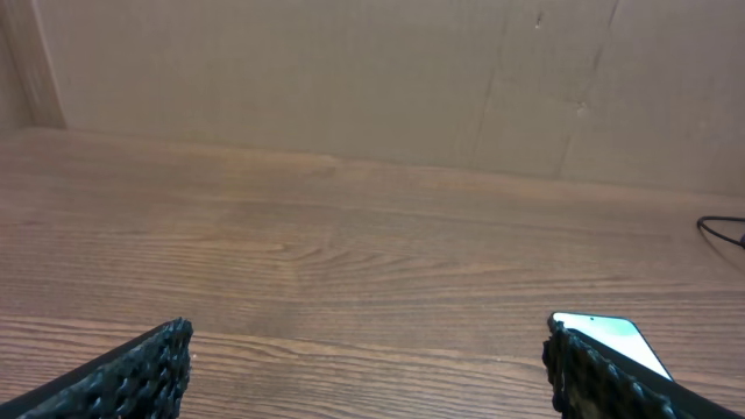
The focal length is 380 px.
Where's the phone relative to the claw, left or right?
That's right.
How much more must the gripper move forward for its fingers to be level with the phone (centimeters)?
17.2 cm or so.
